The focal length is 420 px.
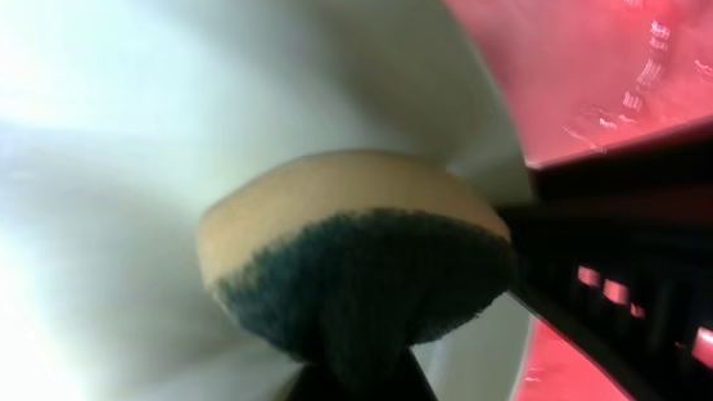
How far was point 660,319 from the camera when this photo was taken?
67 mm

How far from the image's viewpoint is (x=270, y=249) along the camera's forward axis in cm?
6.8

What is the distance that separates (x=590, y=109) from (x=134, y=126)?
11.4 centimetres

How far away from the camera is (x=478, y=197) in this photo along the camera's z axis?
84 millimetres

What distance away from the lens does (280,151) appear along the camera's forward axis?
76 mm

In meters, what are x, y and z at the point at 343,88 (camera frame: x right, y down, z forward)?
(-0.002, -0.020, 0.075)

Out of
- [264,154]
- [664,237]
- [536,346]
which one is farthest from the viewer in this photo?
[536,346]

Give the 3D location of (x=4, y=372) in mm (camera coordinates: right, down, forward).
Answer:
(-59, 29, 70)

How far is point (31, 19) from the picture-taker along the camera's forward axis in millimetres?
56

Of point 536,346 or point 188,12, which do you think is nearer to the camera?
point 188,12

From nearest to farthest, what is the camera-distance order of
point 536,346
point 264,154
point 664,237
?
point 664,237
point 264,154
point 536,346

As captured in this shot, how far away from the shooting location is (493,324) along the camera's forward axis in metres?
0.105

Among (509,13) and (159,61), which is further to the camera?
(509,13)

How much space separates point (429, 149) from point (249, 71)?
0.122 ft

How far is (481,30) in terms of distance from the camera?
9.3cm

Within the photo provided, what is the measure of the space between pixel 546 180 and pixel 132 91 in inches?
3.14

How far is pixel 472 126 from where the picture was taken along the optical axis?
3.34 inches

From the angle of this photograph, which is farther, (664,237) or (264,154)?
(264,154)

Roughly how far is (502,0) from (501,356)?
0.087 metres

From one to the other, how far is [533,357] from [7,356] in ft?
0.472

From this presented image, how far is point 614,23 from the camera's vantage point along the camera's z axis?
11.1 centimetres

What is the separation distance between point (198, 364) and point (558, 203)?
0.249 feet

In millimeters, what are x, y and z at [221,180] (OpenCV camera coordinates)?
(-24, -4, 74)
